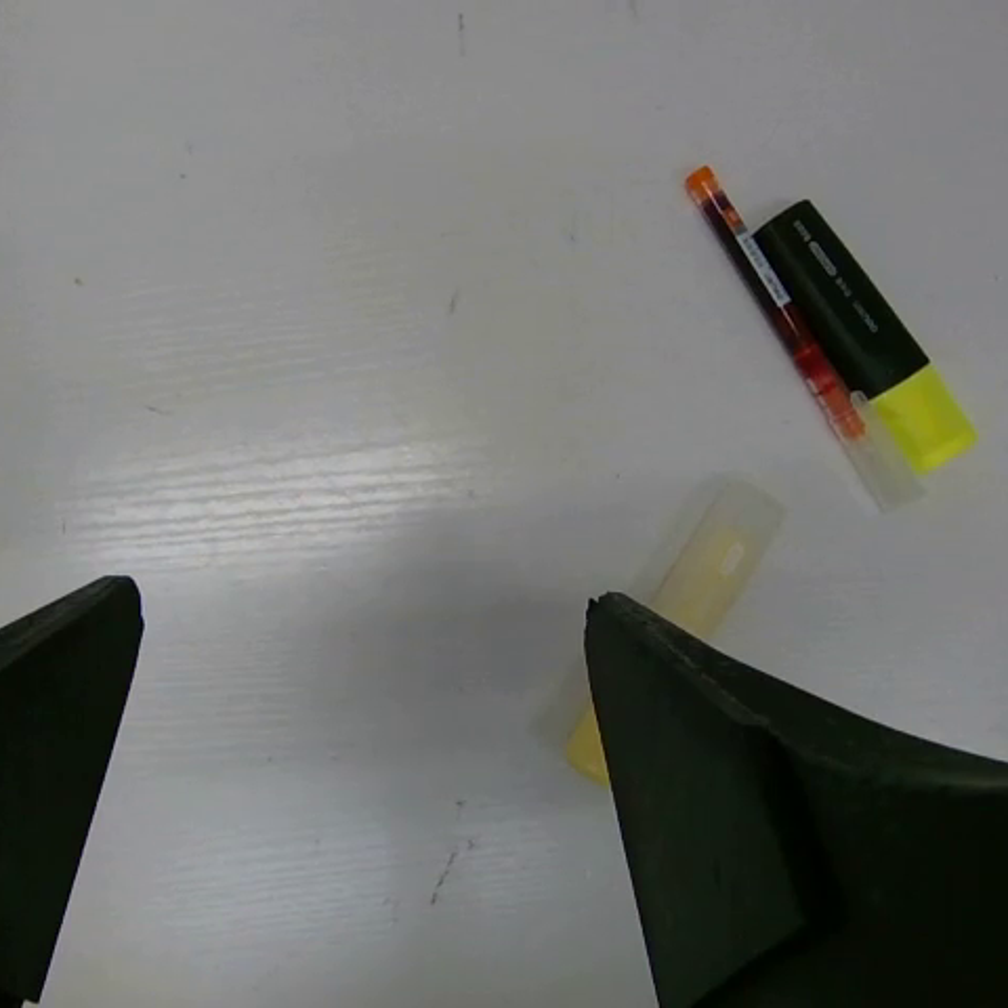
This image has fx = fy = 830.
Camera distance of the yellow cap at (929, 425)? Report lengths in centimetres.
approx. 28.4 cm
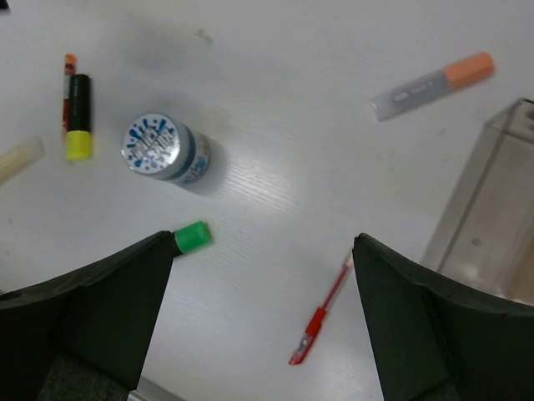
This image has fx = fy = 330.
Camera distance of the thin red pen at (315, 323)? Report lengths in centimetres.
approx. 33.0 cm
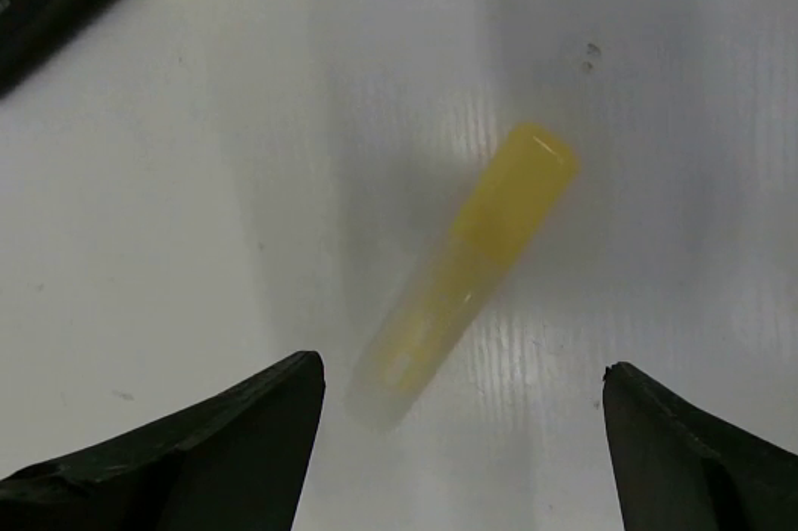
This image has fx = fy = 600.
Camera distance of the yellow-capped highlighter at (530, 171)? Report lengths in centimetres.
approx. 19.1 cm
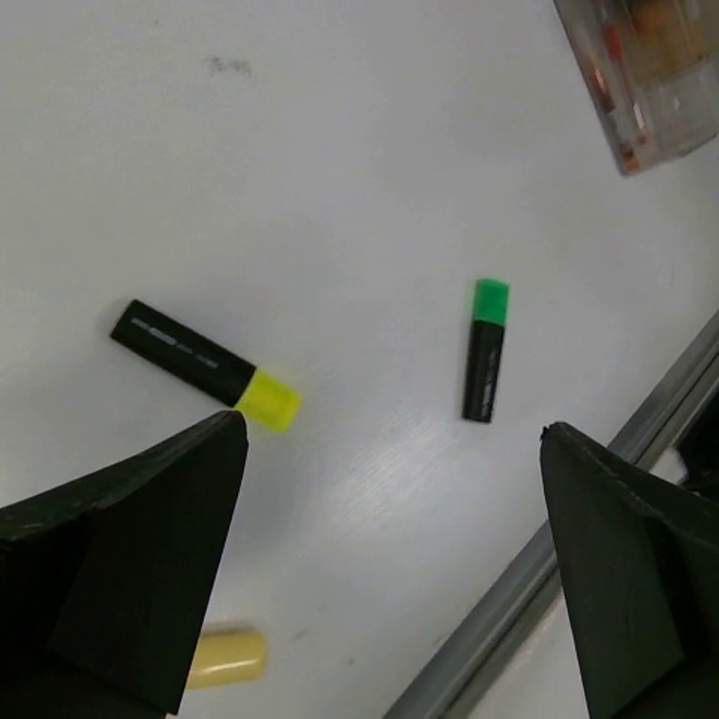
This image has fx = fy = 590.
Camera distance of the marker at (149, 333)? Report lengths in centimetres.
approx. 29.8 cm
